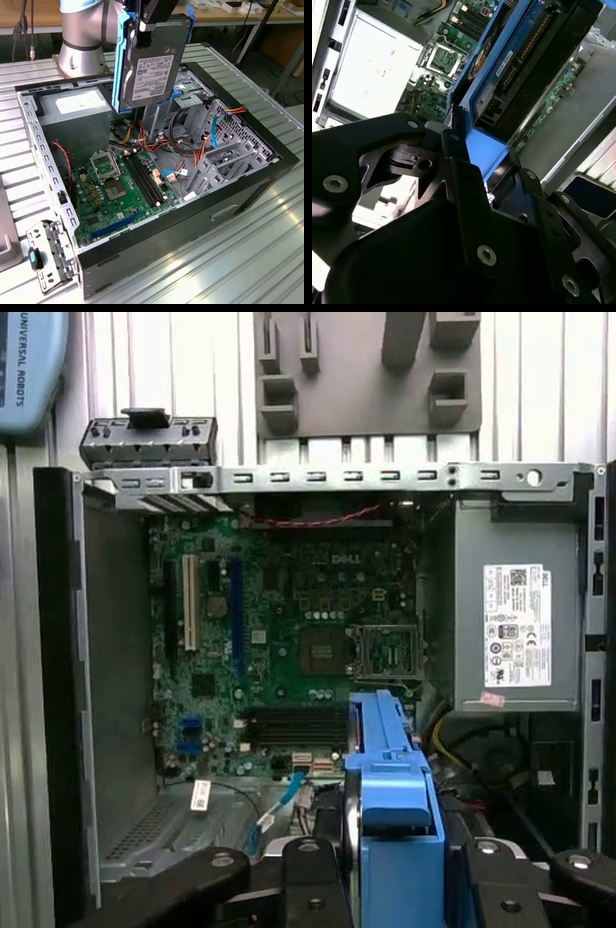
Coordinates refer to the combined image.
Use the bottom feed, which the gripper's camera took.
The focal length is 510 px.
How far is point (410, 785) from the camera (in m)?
0.13
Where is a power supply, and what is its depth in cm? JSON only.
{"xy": [520, 621], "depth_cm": 32.0}
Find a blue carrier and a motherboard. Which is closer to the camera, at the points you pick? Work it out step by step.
Blue carrier: at (390, 812), depth ≈ 12.3 cm
Motherboard: at (276, 645), depth ≈ 46.5 cm
Comparison: 12.3 < 46.5
Closer: blue carrier
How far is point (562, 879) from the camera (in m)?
0.10
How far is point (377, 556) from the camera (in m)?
0.46
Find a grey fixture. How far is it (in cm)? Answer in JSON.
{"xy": [365, 376], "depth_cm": 46.1}
